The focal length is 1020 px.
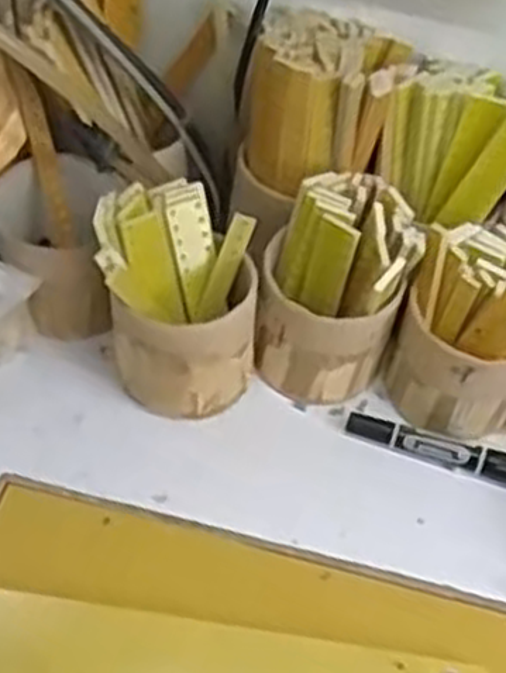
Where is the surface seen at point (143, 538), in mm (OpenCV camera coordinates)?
(-71, 132, 656)

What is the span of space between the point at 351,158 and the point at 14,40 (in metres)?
0.24

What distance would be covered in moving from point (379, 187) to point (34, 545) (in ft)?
1.07

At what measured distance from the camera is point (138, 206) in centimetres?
66.4

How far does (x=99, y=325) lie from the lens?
75.3 centimetres

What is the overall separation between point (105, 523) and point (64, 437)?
74 millimetres

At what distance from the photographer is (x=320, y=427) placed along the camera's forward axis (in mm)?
721

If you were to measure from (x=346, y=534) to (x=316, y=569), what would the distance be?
37 millimetres

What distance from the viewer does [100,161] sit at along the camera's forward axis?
73.8cm

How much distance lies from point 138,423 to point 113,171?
18.1cm

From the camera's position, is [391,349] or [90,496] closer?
[90,496]

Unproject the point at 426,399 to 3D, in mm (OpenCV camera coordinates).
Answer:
(120, 44, 715)

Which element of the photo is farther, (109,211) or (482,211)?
(482,211)

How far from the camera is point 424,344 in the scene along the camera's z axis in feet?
2.29

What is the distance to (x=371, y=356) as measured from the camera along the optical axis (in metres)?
0.73

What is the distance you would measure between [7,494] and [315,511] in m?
0.20

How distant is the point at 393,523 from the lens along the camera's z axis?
0.68m

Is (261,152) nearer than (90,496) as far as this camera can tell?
No

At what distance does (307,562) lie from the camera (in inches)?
25.66

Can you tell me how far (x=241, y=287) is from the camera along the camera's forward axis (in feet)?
2.29

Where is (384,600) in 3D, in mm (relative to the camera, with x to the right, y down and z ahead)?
(83, 166, 635)
